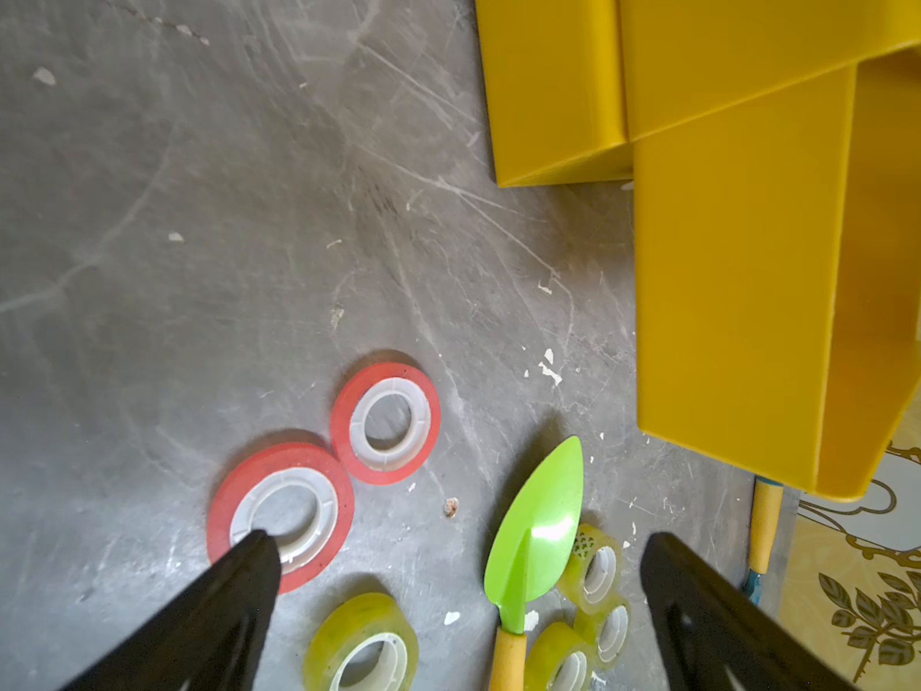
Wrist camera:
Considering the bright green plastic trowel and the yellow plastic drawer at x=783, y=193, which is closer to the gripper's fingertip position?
The yellow plastic drawer.
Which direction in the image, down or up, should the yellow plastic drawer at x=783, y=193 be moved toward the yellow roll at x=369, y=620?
Down.
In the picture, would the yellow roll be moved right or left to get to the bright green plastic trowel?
Right.
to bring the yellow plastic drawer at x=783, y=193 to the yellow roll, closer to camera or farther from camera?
Farther.
